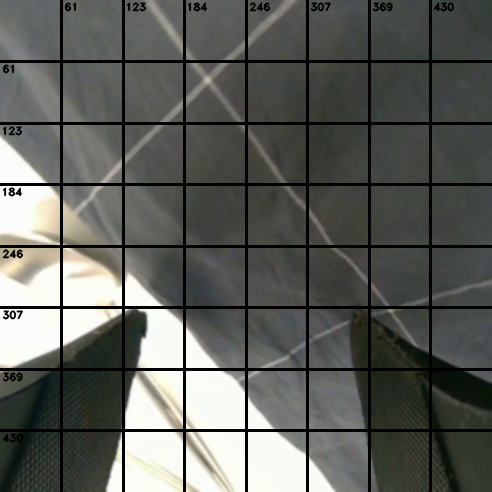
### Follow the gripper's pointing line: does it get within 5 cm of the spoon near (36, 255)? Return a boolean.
false

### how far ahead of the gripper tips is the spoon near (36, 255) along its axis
~1.9 cm

